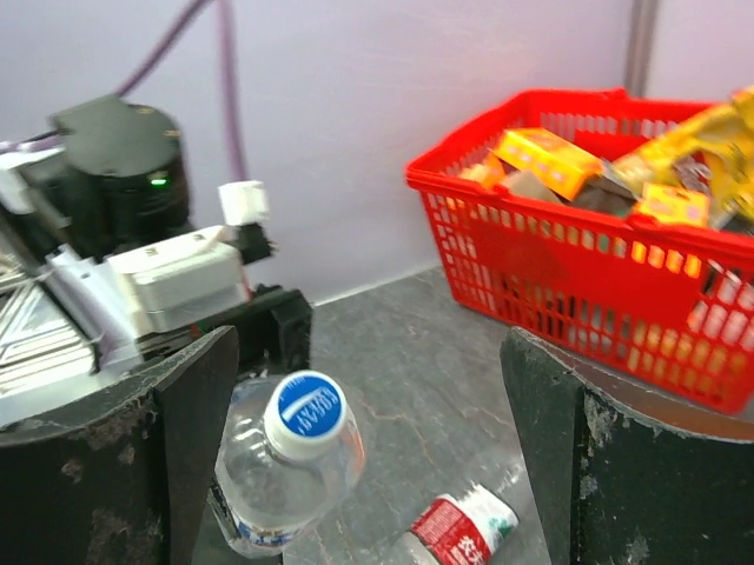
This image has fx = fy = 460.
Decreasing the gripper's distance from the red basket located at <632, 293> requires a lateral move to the right.
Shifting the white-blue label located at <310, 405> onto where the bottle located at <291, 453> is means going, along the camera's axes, 0.3 inches to the left, 0.7 inches down and 0.0 inches back.
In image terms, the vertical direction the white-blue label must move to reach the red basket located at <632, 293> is up.
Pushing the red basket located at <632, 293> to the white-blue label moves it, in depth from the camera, closer
